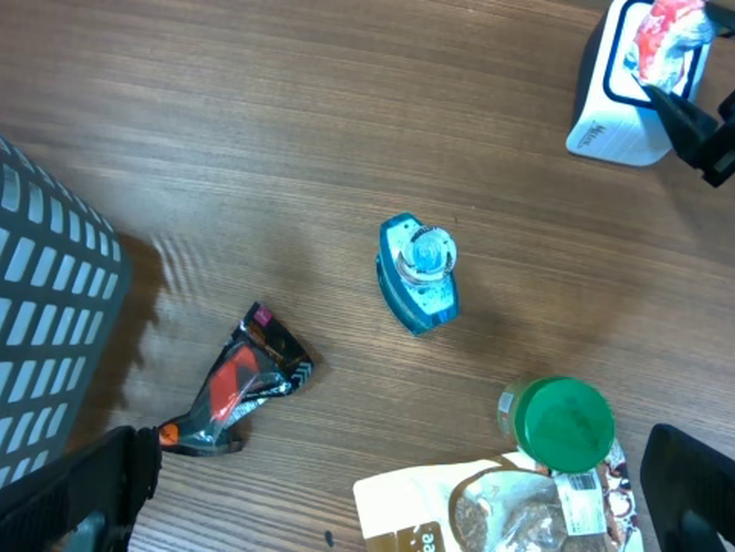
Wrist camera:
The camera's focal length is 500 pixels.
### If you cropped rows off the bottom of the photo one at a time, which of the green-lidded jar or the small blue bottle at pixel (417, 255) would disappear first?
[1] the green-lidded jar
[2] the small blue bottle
1

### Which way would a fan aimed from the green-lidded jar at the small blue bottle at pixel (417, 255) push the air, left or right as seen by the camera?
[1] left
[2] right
1

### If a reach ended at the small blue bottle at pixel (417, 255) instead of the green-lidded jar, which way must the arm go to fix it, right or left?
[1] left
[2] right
2

